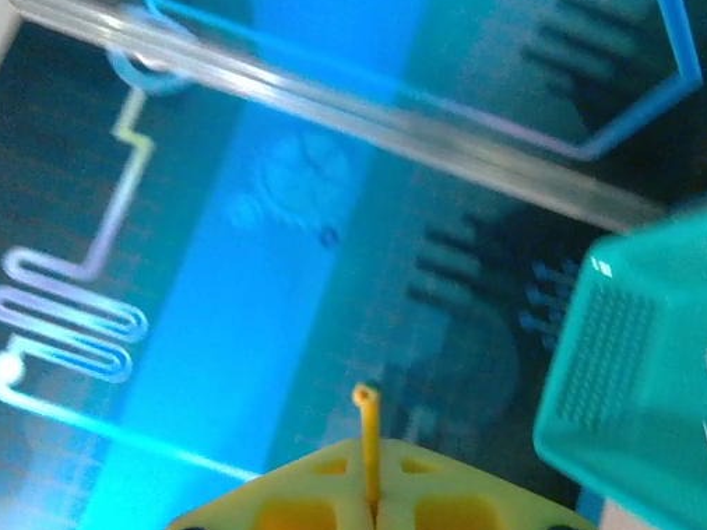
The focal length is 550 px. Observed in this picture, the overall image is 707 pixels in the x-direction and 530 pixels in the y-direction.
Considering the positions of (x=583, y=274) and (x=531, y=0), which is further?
(x=583, y=274)

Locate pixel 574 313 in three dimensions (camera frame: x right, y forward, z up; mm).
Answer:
(271, 660, -60)

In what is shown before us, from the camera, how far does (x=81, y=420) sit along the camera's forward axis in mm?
691

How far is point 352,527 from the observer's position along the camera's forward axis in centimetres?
6.4

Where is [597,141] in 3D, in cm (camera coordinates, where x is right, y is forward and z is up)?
(29.5, 65.0, 14.9)

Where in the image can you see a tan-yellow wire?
(366, 416)

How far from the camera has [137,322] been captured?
2.339ft

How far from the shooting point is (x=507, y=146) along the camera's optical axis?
73.2cm

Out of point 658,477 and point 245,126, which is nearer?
point 658,477

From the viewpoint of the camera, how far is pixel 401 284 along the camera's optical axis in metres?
0.742

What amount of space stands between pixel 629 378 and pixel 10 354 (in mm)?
763

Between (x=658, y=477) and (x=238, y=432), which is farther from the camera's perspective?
(x=238, y=432)

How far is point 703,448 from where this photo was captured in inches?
19.99

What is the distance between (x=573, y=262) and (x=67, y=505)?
0.731 metres

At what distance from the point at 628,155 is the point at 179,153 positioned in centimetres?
57.9

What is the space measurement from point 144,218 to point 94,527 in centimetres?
39.0

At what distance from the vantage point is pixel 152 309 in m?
0.716

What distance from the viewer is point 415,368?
2.385ft
